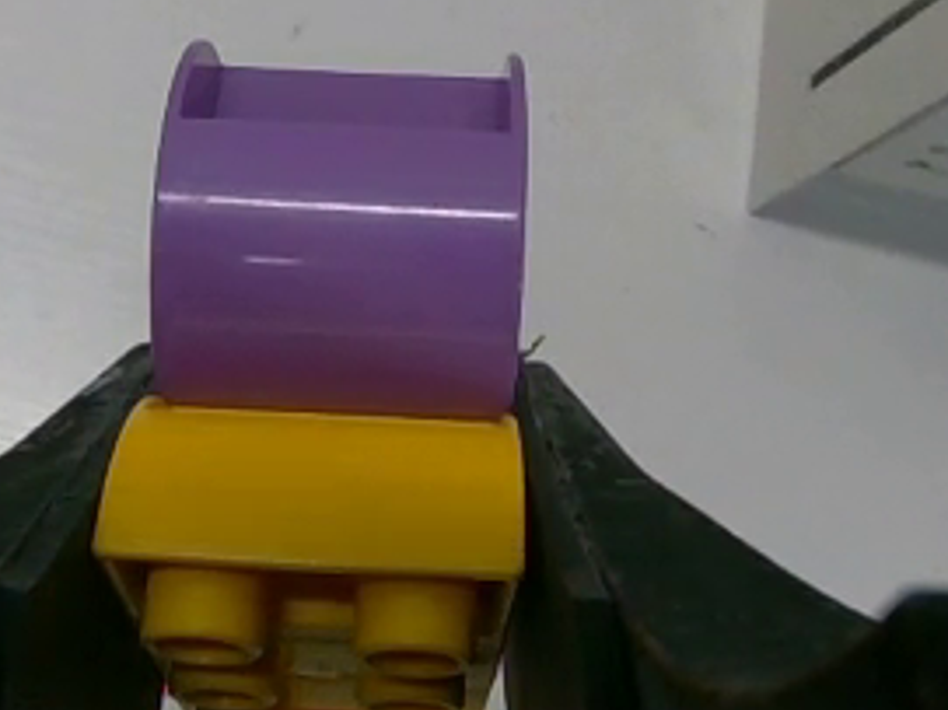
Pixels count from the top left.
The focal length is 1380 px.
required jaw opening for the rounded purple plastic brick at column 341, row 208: 3.1 centimetres
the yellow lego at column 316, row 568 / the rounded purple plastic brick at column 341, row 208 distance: 2.9 centimetres
